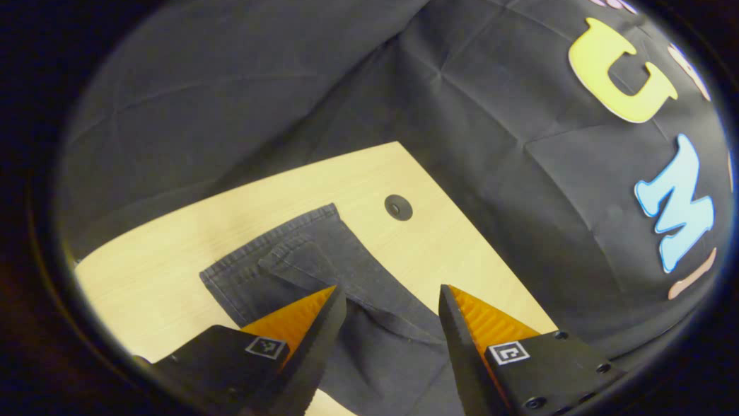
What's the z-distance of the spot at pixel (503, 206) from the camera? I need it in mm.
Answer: roughly 609 mm
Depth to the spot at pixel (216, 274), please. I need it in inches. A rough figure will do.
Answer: roughly 9 in
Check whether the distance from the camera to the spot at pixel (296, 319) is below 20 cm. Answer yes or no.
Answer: yes
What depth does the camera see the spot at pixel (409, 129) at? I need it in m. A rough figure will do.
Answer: roughly 0.80 m
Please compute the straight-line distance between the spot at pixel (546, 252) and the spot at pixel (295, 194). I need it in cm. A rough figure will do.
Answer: roughly 71 cm
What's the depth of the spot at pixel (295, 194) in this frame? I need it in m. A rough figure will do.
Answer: roughly 0.37 m
